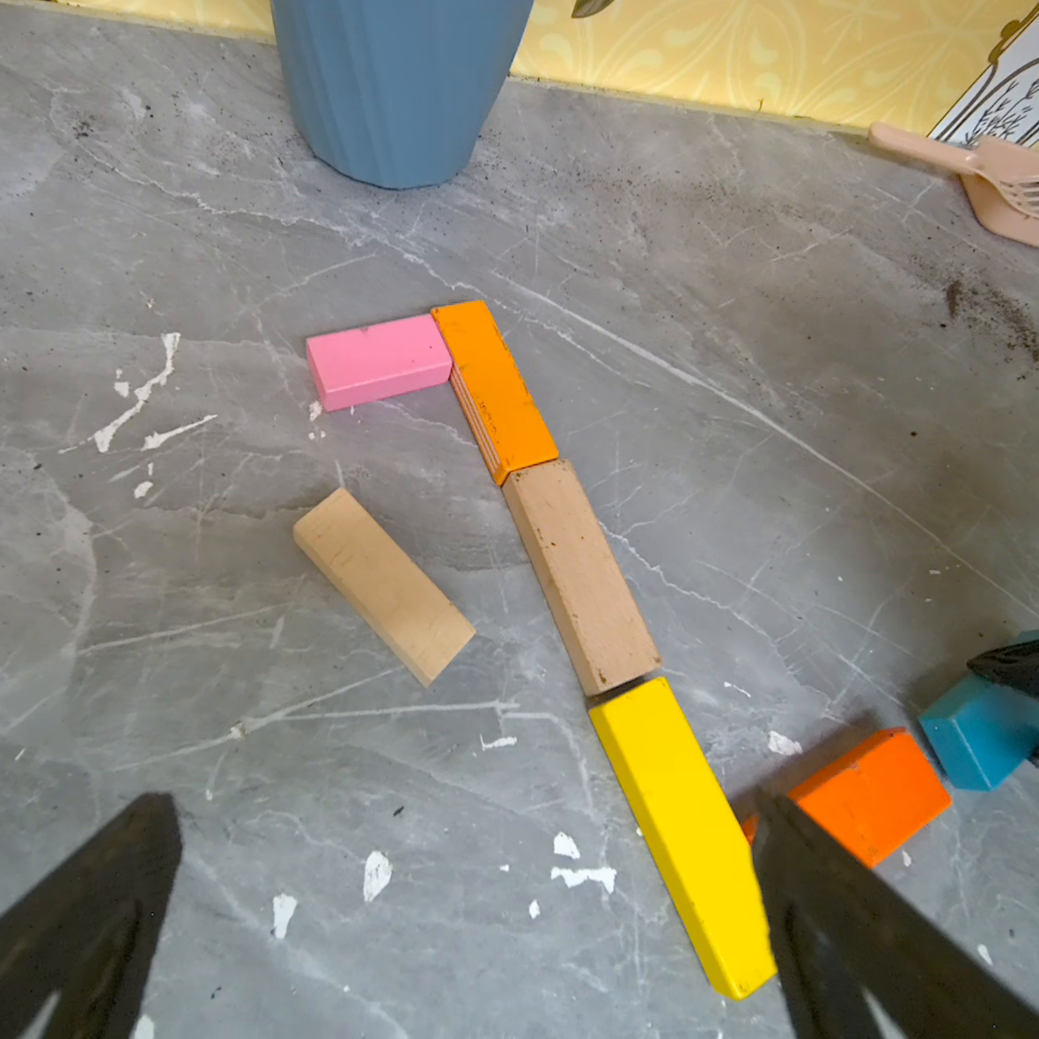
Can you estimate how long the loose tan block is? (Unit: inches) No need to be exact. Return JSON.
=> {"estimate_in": 3}
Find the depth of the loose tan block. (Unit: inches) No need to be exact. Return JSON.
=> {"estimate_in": 9}
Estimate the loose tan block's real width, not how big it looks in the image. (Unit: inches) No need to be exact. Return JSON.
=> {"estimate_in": 1}
